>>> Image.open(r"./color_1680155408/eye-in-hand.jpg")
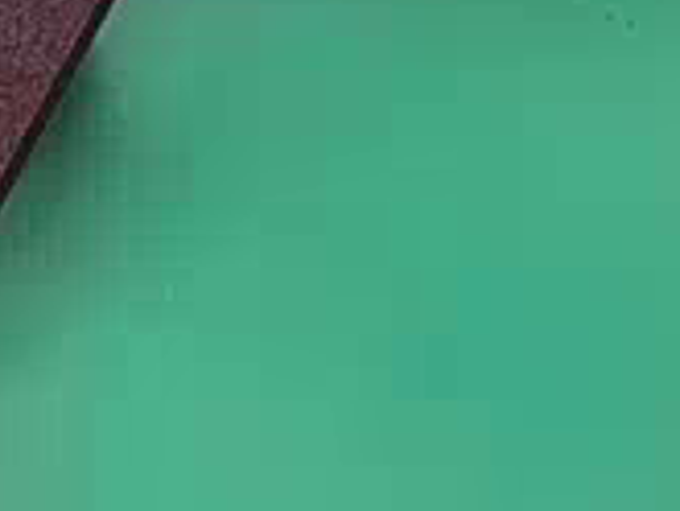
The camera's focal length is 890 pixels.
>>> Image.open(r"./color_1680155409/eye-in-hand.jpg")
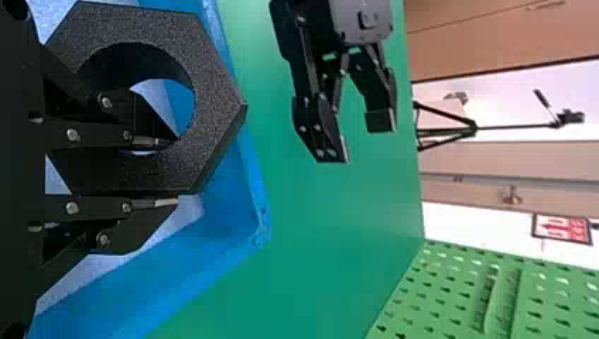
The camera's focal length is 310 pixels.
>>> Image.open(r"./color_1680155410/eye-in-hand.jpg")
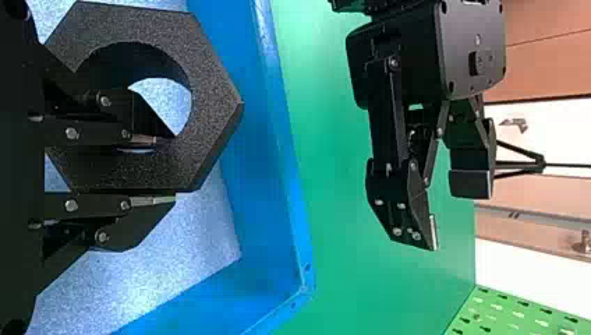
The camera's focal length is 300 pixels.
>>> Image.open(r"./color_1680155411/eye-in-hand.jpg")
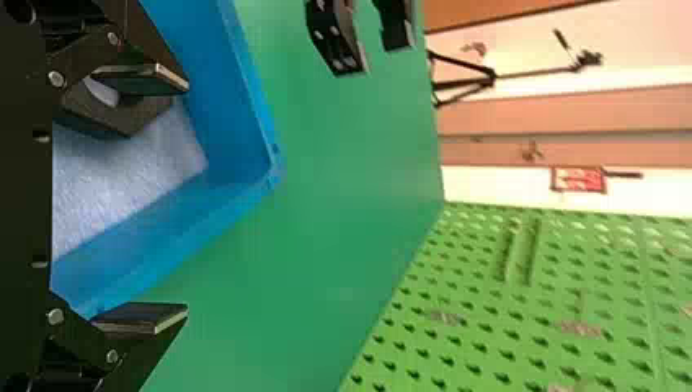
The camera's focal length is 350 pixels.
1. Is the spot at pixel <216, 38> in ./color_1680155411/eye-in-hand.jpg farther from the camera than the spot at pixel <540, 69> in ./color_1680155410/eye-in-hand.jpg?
no
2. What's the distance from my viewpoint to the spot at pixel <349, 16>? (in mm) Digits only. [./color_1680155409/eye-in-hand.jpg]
190
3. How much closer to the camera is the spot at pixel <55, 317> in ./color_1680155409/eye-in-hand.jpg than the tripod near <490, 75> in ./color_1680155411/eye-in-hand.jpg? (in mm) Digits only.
930
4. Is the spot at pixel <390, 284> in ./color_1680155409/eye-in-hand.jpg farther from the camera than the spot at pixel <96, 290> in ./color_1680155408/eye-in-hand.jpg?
yes
